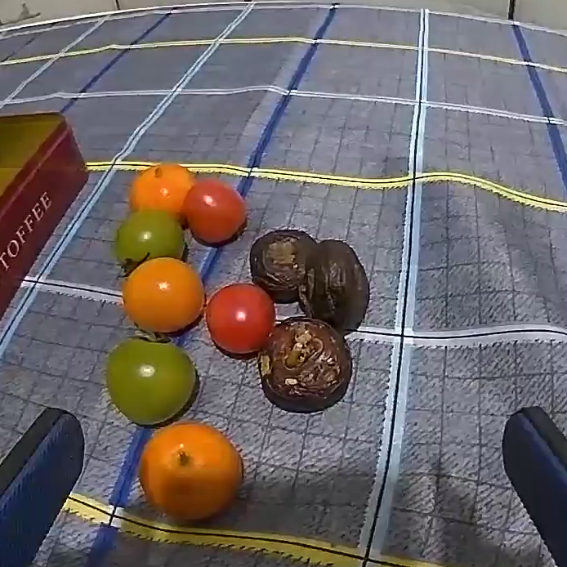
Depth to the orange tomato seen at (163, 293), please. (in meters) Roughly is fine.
Depth: 0.22 meters.
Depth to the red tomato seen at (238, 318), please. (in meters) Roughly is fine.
Depth: 0.21 meters.
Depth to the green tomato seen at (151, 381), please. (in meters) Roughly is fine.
Depth: 0.19 meters.
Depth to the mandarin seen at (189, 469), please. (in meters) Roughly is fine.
Depth: 0.16 meters.
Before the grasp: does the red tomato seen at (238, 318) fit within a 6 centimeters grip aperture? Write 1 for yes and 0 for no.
1
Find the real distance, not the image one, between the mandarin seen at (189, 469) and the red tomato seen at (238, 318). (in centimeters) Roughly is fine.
My estimate is 7 centimeters.
